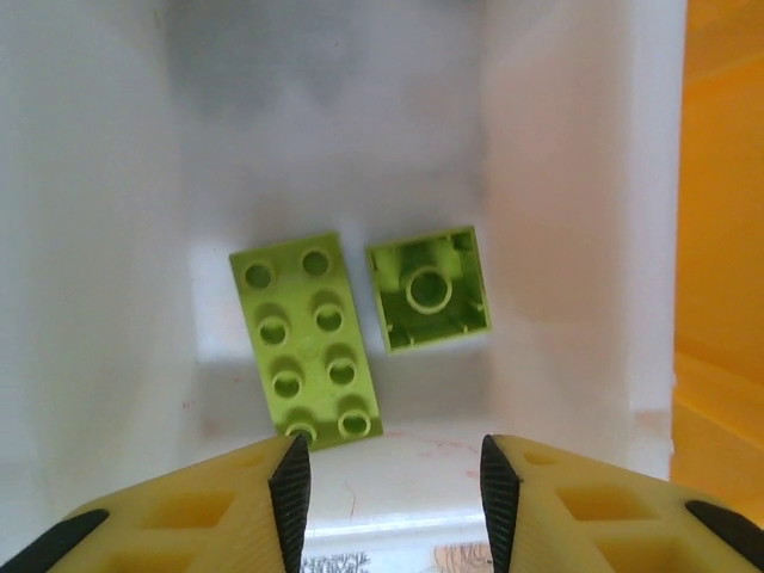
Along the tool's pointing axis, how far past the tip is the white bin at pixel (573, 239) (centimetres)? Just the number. 8.4
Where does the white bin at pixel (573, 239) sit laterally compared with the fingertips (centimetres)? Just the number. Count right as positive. 6.3
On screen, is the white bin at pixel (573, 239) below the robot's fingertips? no
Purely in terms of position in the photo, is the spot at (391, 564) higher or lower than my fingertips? lower
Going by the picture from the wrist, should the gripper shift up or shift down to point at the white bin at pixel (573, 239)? up
